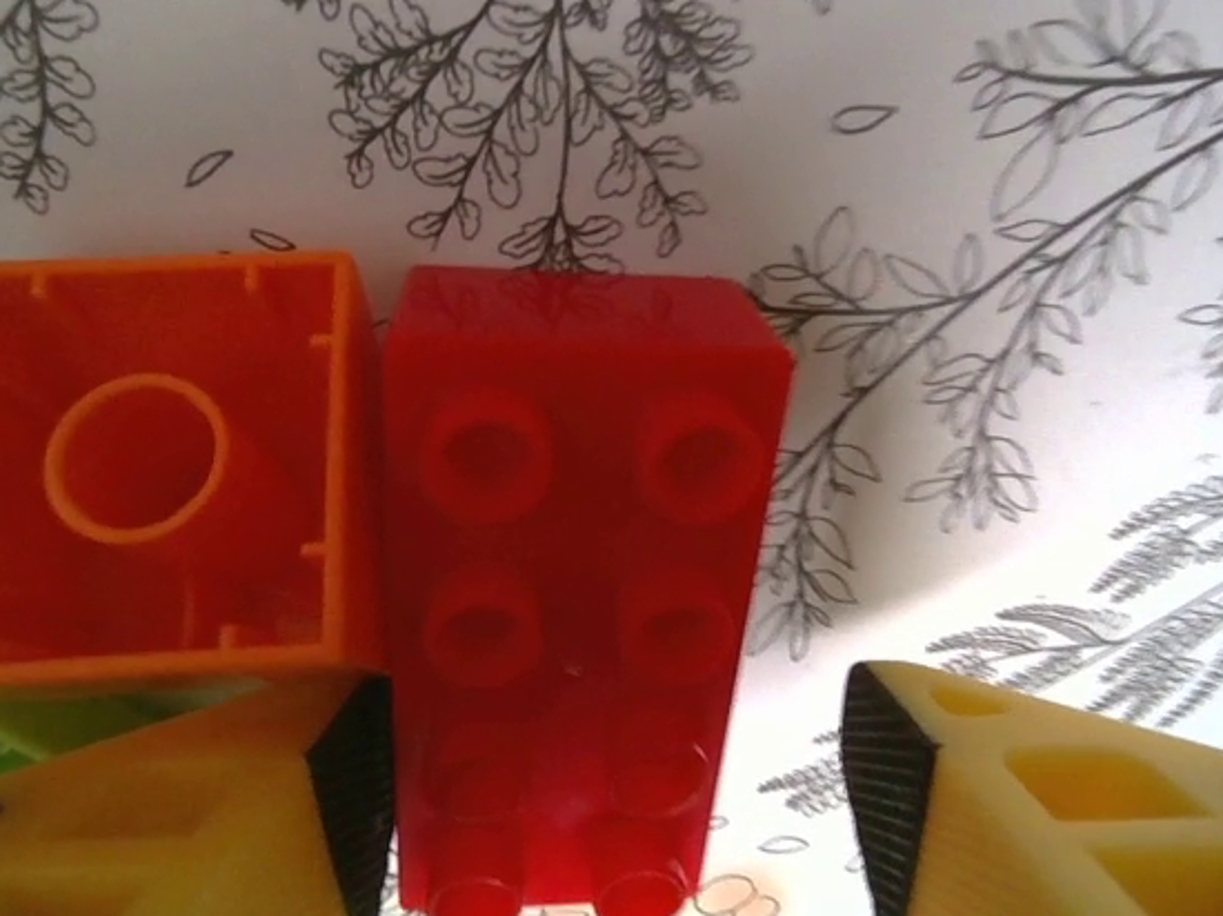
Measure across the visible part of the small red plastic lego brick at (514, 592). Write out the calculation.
Actual span ~ 3.1 cm
Edges: (385, 591), (750, 595)
Apparent span = sqrt((750 - 385)**2 + (595 - 591)**2) = 365 px
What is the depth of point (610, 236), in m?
0.081
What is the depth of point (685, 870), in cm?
8.7
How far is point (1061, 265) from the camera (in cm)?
8.7
